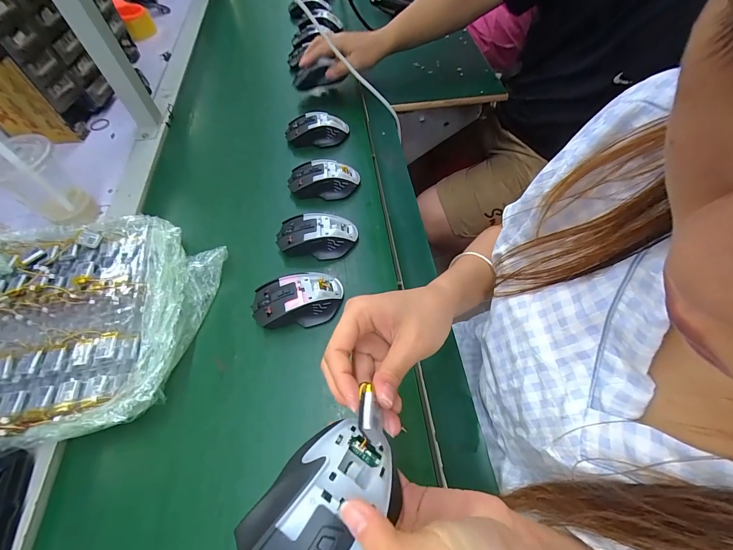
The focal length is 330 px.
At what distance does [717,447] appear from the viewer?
16.7 cm

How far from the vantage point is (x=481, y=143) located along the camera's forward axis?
2.839 feet

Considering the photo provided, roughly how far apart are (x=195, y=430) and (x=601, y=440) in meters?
0.391

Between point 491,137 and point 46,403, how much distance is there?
976mm

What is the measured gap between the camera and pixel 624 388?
208 millimetres

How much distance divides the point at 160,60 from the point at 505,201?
93.6 centimetres

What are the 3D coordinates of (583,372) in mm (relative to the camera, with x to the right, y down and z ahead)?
(150, 67, 227)

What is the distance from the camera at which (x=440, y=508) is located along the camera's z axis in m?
0.218

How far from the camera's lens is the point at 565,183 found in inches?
8.67

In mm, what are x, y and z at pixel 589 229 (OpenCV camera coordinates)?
(149, -31, 221)

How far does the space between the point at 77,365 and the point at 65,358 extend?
0.058ft

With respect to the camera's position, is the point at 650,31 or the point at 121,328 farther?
the point at 650,31

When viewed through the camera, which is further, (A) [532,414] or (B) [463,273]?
(B) [463,273]

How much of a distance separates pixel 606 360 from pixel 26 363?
56.4 centimetres

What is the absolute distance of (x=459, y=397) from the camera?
37.1 cm

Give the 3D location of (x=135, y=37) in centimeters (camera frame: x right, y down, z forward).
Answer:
(-61.4, -63.0, 87.6)

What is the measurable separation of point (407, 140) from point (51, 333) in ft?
2.319

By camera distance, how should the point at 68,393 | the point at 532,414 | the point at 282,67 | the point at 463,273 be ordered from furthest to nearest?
the point at 282,67 > the point at 68,393 > the point at 463,273 > the point at 532,414

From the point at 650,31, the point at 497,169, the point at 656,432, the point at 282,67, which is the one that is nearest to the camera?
the point at 656,432

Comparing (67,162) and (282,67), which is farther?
(282,67)

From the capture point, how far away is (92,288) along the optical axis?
0.417 metres

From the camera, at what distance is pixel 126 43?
0.805 meters

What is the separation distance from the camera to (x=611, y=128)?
207 mm
